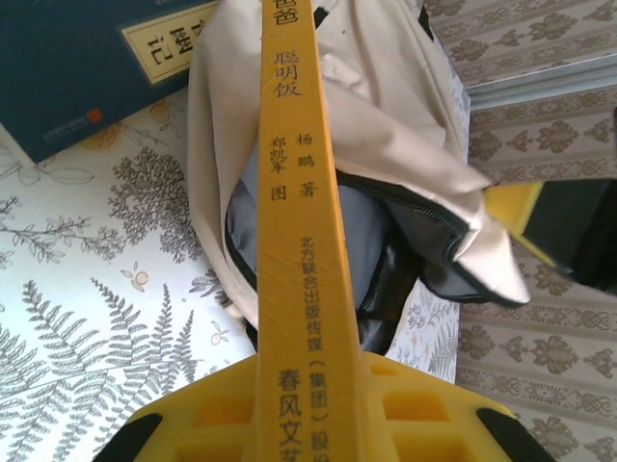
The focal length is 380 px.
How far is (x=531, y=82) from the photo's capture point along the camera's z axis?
2.530 ft

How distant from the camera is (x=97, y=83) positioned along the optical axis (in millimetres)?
191

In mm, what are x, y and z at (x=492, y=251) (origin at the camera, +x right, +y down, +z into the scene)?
(123, 14, 255)

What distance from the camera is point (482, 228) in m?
0.250

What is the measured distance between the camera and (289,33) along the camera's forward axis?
9.5 cm

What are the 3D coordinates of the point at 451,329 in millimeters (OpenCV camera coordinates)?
(262, 184, 701)

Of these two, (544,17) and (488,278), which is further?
(544,17)

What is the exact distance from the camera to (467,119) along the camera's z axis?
31.24 inches

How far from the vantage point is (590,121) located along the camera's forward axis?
71.6 cm

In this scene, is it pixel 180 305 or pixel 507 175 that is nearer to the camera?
pixel 180 305

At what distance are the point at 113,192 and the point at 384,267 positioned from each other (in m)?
0.302

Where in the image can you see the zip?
[424,209]

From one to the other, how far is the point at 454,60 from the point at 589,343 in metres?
0.585

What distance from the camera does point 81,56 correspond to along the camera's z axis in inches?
7.29

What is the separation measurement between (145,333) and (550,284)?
0.725 meters

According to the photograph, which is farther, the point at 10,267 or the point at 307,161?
the point at 10,267

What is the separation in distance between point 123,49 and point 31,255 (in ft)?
0.387

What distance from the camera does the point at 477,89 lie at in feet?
2.713
